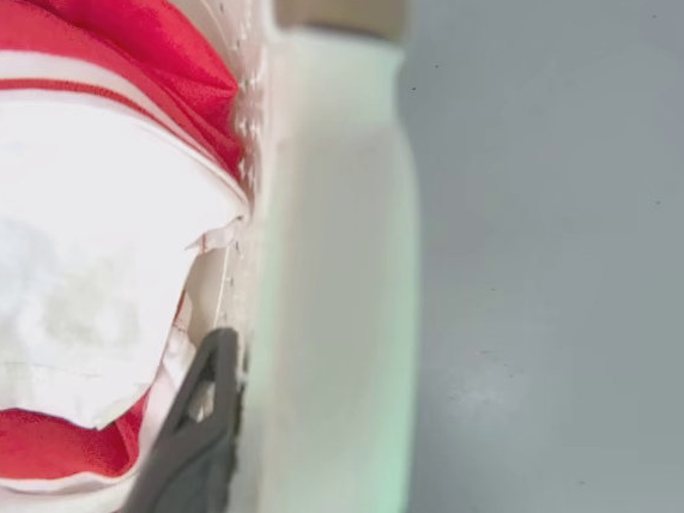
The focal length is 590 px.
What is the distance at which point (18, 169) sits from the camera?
15.3 cm

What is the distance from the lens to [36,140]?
0.495 ft

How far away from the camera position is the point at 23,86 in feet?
0.481

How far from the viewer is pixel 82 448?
16.9 cm

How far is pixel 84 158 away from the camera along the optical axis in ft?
0.508

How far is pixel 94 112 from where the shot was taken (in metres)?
0.150

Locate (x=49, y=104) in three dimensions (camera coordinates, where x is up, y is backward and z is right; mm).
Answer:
(40, -148, -76)

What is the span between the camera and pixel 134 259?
167 mm

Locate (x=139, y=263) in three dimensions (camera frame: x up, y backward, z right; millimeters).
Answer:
(-1, -168, -60)

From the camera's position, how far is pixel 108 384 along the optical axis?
0.549 feet

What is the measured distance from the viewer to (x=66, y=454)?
167 millimetres

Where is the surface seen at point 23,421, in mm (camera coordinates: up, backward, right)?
(-50, -167, -98)
